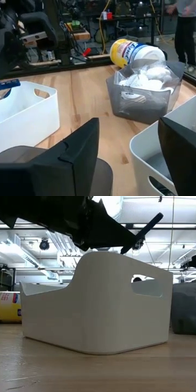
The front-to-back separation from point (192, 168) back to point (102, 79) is 21.7in.
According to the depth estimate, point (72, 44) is 27.9in from the camera.
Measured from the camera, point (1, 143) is 11.4in away.
